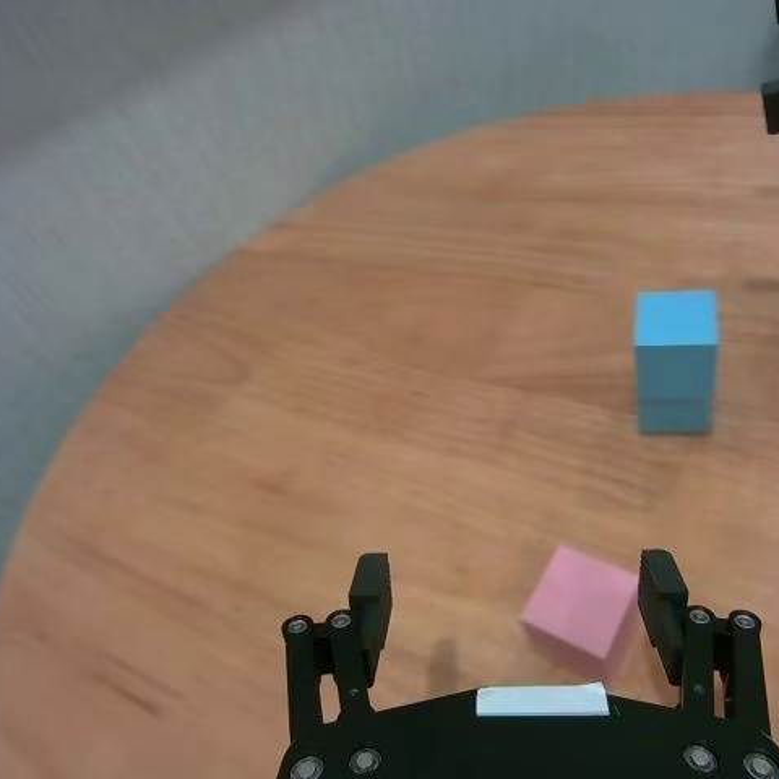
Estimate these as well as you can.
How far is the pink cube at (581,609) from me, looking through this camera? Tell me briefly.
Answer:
In camera coordinates, the pink cube at (581,609) has a depth of 21 cm.
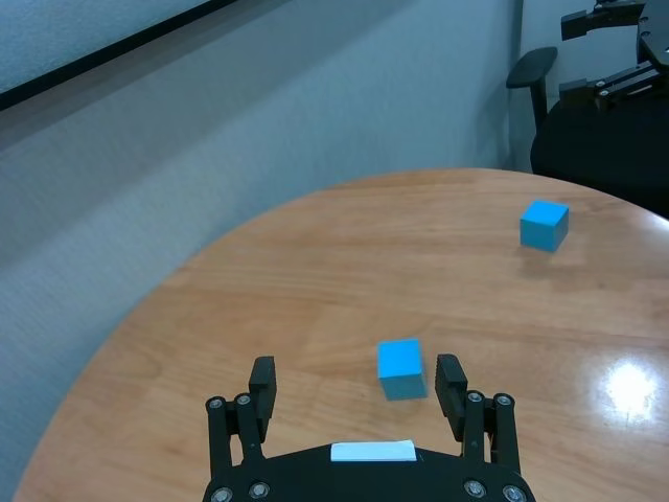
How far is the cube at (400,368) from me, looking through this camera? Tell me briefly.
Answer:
In camera coordinates, the cube at (400,368) has a depth of 28 cm.
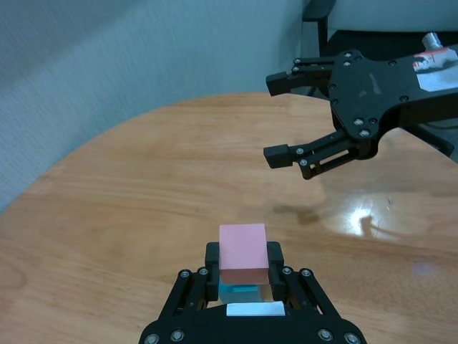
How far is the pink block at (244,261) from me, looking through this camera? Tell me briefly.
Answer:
In camera coordinates, the pink block at (244,261) has a depth of 17 cm.
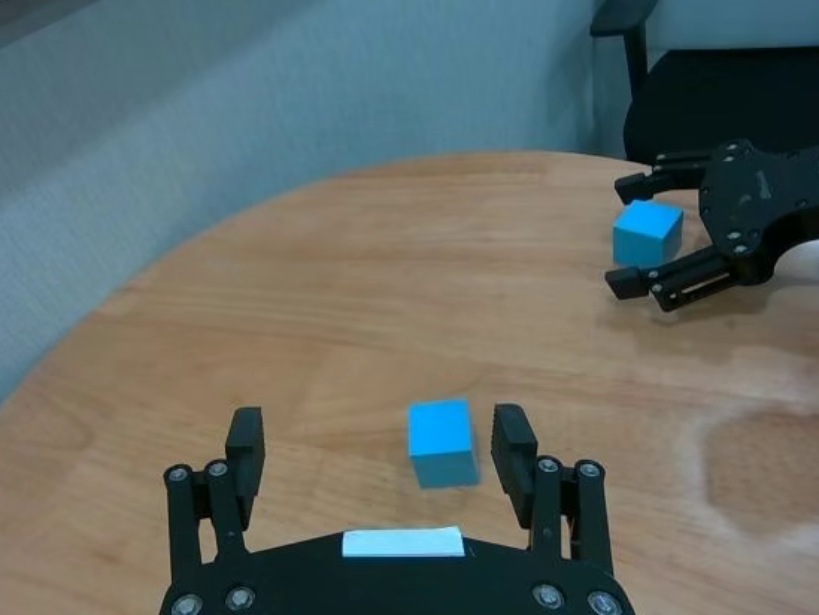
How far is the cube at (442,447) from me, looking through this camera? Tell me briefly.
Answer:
In camera coordinates, the cube at (442,447) has a depth of 28 cm.
